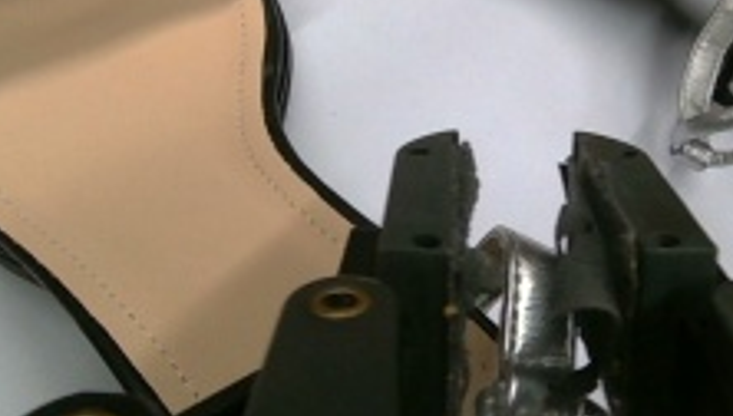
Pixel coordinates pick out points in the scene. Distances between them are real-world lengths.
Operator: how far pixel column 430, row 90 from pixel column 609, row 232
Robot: Approximately 11.7 centimeters.
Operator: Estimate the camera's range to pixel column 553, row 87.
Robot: Approximately 20.9 centimeters.
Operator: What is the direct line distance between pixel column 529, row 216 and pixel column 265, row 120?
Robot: Approximately 7.3 centimeters.
